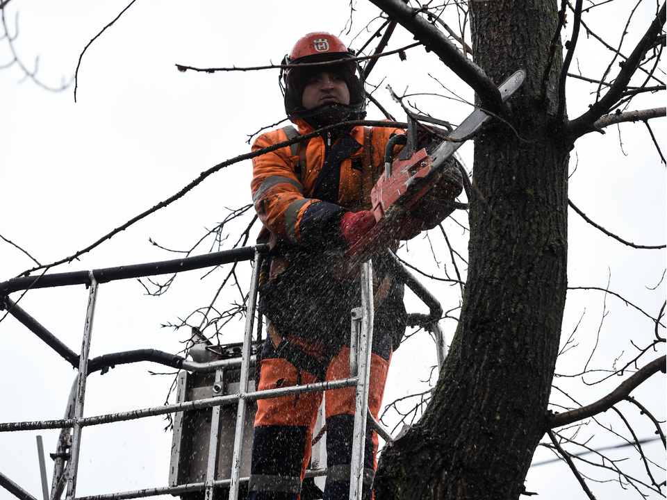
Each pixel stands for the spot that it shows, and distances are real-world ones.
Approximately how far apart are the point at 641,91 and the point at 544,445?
2353mm

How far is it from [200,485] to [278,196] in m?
1.61

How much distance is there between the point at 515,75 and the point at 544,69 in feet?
0.37

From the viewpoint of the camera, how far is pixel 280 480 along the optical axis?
5320 mm

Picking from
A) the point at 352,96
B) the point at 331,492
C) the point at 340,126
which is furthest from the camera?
the point at 352,96

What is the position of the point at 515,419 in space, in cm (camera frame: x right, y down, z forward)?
(46, 43, 337)

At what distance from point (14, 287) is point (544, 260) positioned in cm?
317

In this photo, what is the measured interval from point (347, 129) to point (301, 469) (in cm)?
162

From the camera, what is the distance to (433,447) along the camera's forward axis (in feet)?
11.3

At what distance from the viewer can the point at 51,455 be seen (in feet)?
21.4

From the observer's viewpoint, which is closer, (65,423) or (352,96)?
(65,423)

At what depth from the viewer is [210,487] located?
222 inches

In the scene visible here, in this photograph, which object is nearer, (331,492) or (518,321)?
(518,321)

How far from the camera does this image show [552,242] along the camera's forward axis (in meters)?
3.64

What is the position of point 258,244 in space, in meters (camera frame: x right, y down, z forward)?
(-0.33, -0.03, 5.92)

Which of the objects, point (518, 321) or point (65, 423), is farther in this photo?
point (65, 423)

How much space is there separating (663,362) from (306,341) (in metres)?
2.70

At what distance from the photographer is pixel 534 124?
155 inches

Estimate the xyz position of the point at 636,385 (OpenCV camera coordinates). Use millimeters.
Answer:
(729, 327, 3229)

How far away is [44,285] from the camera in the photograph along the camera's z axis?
5949mm

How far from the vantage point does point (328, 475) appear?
4918 millimetres

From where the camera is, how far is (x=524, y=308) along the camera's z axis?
349 centimetres

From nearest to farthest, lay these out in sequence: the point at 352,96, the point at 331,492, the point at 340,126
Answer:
the point at 340,126 < the point at 331,492 < the point at 352,96
